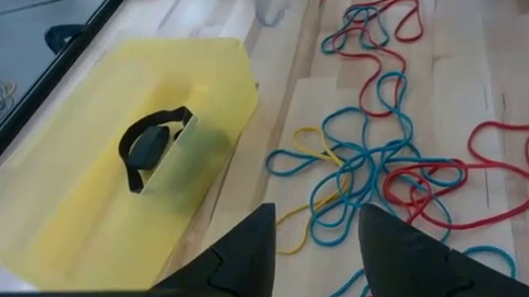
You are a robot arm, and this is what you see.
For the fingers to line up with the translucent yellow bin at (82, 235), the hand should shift 206 millimeters to the left.
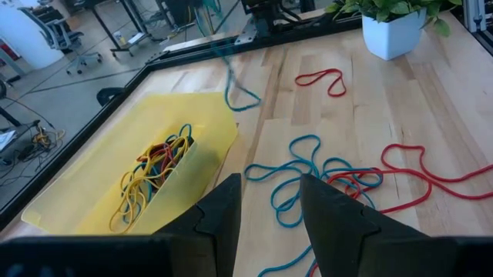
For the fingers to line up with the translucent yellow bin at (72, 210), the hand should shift 259 millimeters to the left.
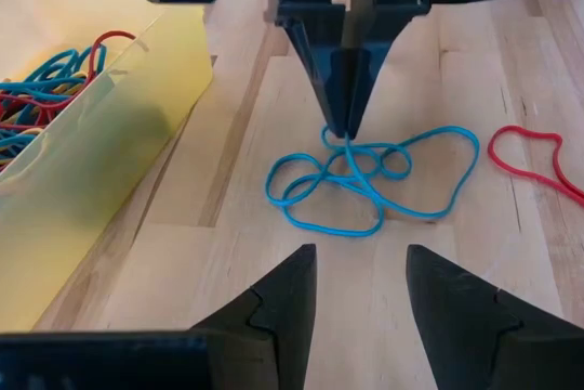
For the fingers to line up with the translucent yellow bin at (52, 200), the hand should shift 140 millimeters to the left.
